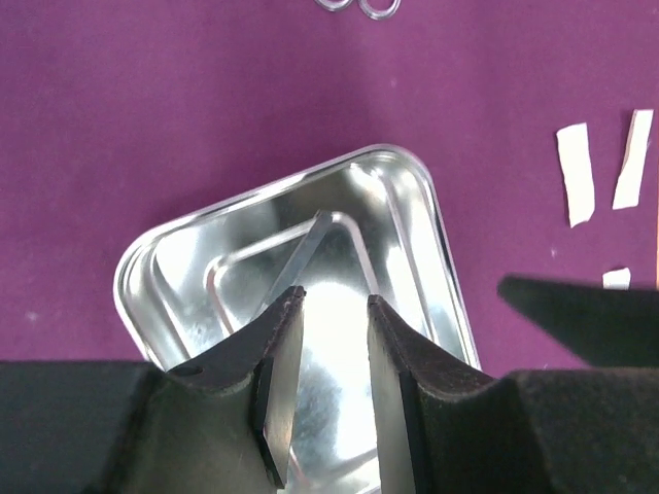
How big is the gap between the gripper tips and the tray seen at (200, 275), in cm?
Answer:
11 cm
